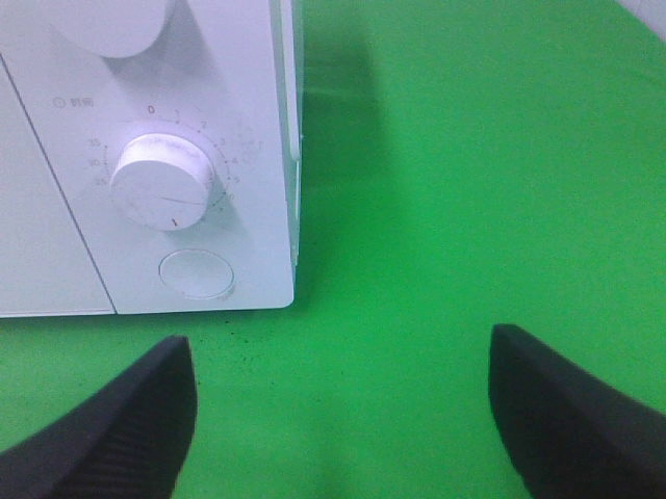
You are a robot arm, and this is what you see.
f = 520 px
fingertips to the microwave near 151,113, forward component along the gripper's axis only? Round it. ~10 cm
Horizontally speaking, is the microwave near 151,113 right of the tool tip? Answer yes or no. no
